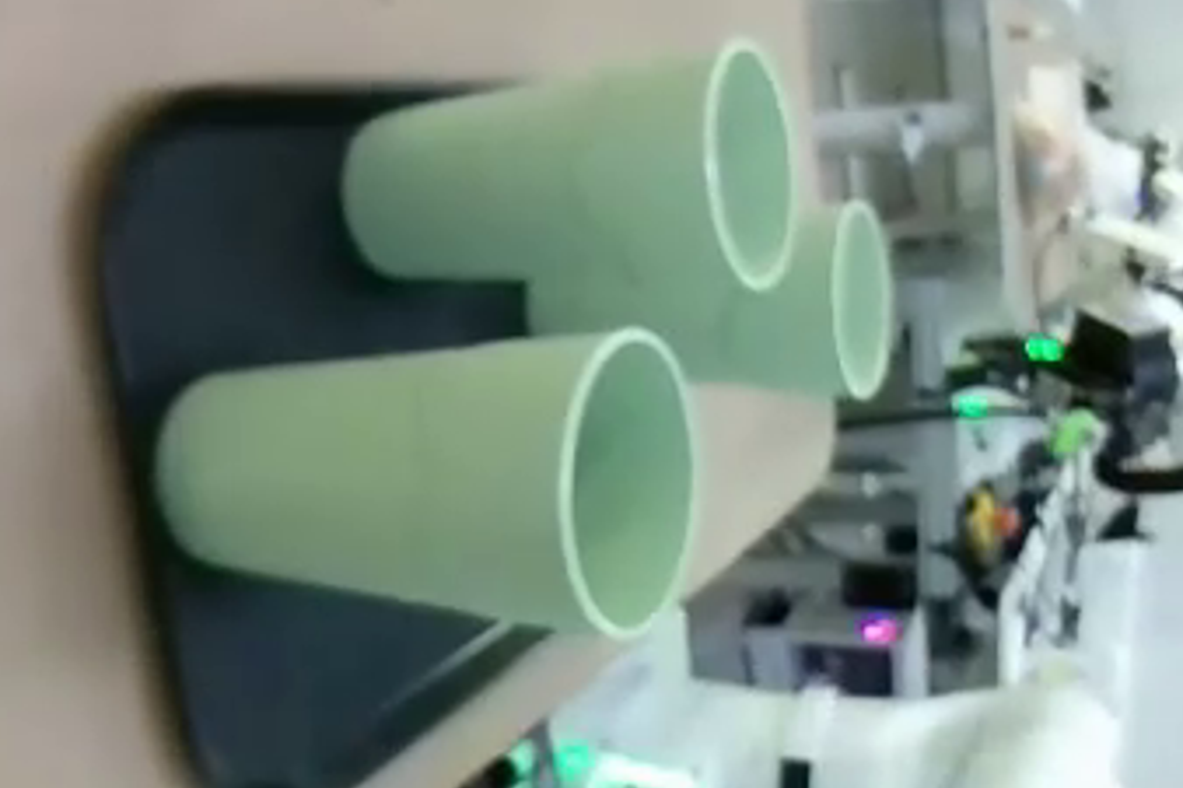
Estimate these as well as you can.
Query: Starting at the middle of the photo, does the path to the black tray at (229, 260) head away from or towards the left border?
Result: towards
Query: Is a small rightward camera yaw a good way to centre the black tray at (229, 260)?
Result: no
